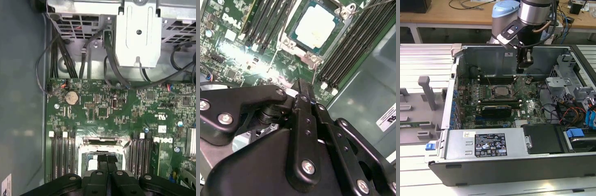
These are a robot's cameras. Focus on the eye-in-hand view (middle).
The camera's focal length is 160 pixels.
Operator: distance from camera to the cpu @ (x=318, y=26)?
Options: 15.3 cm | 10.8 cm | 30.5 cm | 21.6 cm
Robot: 21.6 cm
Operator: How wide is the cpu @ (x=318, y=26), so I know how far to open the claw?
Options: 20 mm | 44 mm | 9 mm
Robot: 44 mm
